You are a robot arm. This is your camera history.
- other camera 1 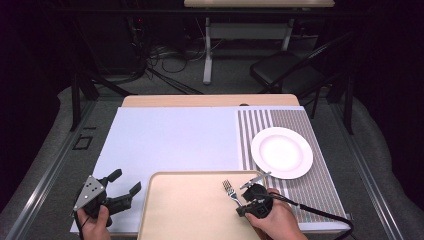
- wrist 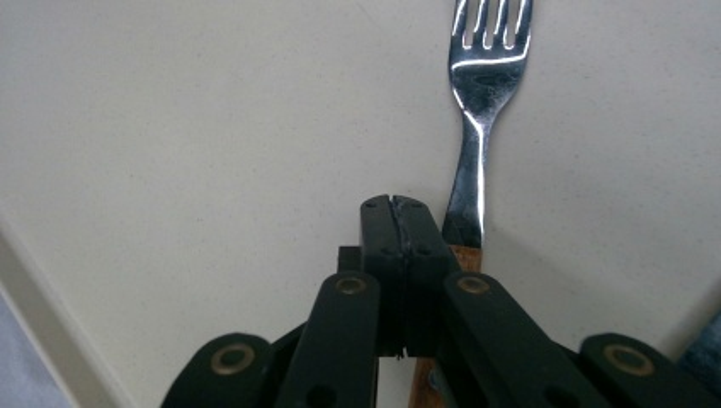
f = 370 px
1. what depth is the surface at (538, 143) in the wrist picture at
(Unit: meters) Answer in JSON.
{"value_m": 0.112}
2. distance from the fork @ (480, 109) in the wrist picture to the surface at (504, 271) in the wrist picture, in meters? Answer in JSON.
{"value_m": 0.051}
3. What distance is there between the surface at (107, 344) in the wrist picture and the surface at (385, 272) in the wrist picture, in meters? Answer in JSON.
{"value_m": 0.139}
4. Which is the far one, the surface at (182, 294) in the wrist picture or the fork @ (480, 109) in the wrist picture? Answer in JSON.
{"value": "surface at (182, 294) in the wrist picture"}
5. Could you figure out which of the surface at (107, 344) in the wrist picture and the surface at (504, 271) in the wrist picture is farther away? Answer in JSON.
{"value": "surface at (107, 344) in the wrist picture"}
